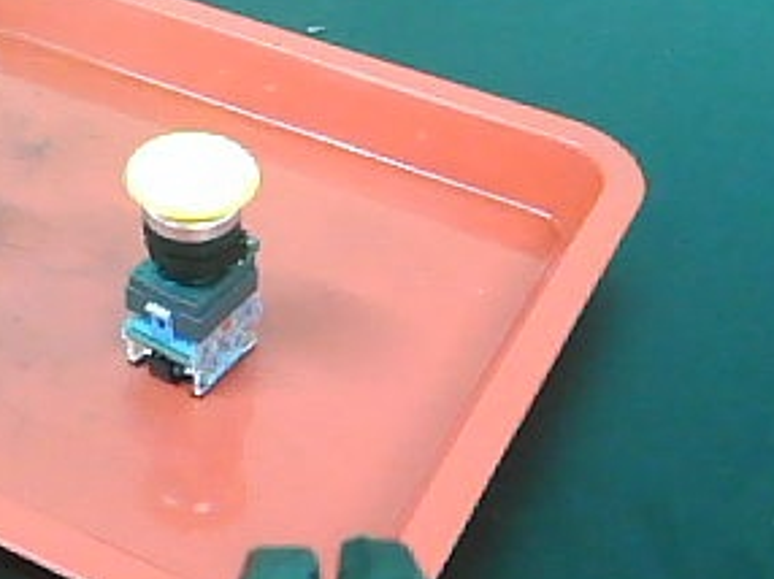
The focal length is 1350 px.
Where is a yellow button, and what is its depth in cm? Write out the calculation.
Position in the image: (185, 174)
Edges: (125, 177), (258, 177)
Apparent size = 258 - 125 = 133 px
Physical size ≈ 3.8 cm
Distance from the camera = focal length · physical size / apparent size = 1350 · 3.8 / 133 = 38.6 cm
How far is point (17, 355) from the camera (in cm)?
43.6
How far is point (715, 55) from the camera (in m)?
0.61
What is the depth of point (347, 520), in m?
0.39
